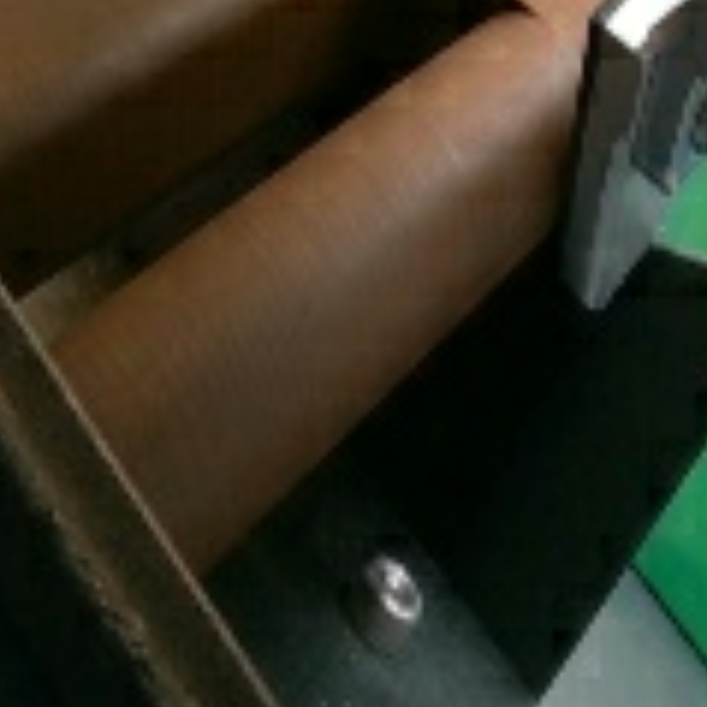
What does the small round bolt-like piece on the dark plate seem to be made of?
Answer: It seems to be made of shiny metal.
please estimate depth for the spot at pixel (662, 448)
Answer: 0.142 m
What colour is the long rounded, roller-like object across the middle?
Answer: The long rounded object is brown.
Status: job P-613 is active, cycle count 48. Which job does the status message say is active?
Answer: The active job is P-613.
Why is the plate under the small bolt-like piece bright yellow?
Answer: It isn't yellow; it's black or very dark.
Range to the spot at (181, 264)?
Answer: 0.103 m
